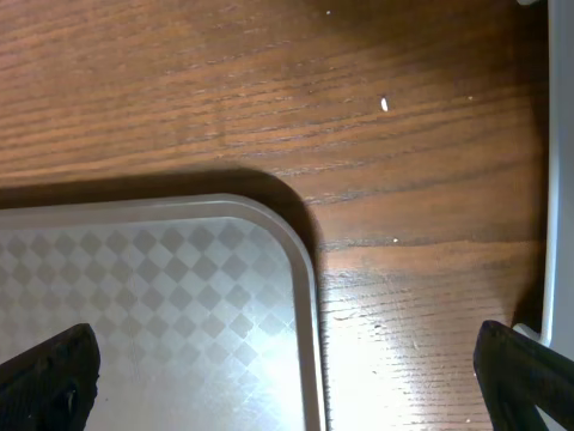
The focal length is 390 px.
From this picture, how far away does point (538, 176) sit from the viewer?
189mm

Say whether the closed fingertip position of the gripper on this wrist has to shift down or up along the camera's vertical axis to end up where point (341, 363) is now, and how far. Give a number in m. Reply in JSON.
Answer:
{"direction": "down", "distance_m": 0.050}

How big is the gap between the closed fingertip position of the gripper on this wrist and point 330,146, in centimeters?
13.0

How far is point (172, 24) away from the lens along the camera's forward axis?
0.203 m

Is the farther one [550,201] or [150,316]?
[150,316]

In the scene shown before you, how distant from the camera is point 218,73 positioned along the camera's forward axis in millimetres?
203

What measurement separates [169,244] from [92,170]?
0.063 metres

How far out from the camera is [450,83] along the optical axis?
18.8 cm

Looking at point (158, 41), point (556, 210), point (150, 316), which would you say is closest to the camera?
point (556, 210)

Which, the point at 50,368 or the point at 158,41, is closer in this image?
the point at 50,368

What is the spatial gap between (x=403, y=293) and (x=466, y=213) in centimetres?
5.3

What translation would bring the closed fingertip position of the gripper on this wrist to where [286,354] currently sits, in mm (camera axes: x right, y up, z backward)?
(2, -45, -128)

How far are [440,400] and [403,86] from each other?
17.1 centimetres

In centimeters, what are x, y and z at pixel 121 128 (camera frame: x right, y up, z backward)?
(-9.4, 4.9, -21.7)

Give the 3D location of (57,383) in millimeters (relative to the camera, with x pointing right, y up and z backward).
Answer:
(-47, -35, -78)

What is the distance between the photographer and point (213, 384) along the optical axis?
0.234m

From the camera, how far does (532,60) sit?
0.181m

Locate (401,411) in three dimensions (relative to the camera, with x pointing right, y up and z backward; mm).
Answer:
(65, -112, -222)

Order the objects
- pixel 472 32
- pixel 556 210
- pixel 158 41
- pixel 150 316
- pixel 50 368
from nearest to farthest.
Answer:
pixel 50 368 < pixel 556 210 < pixel 472 32 < pixel 158 41 < pixel 150 316

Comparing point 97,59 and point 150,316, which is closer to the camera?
point 97,59

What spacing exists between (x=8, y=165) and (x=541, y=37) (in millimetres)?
297

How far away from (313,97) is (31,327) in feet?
0.753

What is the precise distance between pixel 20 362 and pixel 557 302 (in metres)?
0.190

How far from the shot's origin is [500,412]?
0.087 m

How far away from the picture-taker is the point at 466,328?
0.208m

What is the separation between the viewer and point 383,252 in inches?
8.17

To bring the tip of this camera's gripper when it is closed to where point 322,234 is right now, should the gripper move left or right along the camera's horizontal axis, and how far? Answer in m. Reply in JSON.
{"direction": "right", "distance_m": 0.022}
